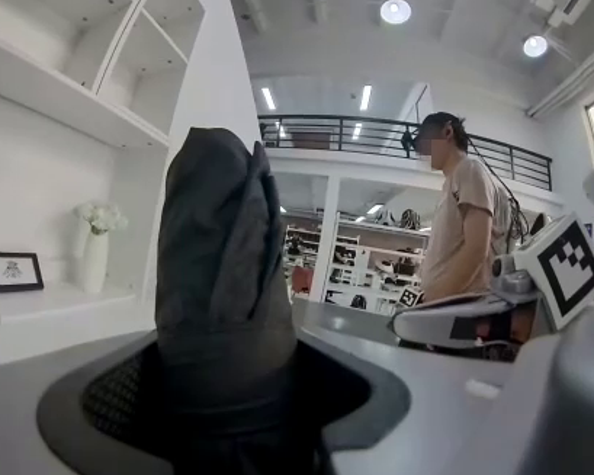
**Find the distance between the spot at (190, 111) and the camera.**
About 0.98 meters

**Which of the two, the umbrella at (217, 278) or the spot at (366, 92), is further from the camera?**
The spot at (366, 92)

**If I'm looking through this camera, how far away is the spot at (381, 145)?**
About 4.41 meters

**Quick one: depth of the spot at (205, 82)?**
About 1.07 meters

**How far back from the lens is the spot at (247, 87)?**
About 1.80 meters

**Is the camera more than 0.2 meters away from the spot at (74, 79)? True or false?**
True

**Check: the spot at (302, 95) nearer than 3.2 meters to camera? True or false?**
False

